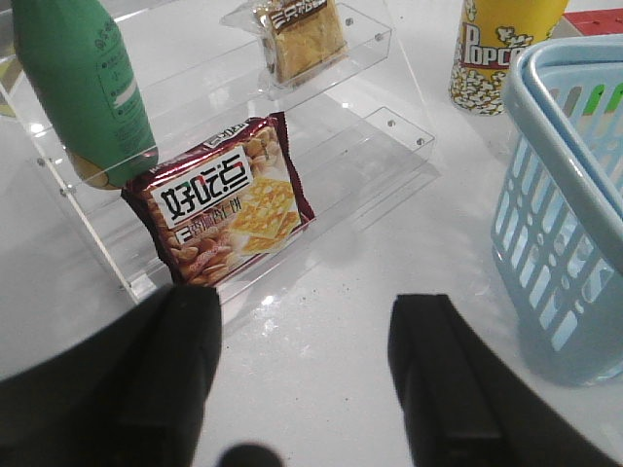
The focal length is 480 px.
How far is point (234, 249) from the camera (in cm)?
40.6
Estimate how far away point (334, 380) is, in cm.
37.6
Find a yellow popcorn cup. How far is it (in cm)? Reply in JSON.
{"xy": [498, 28], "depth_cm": 50.3}
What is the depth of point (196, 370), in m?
0.088
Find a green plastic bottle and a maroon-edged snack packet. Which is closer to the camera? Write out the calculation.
Green plastic bottle: pixel (72, 53), depth ≈ 29.4 cm
Maroon-edged snack packet: pixel (224, 204), depth ≈ 38.3 cm
Comparison: 29.4 < 38.3
Closer to the camera: green plastic bottle
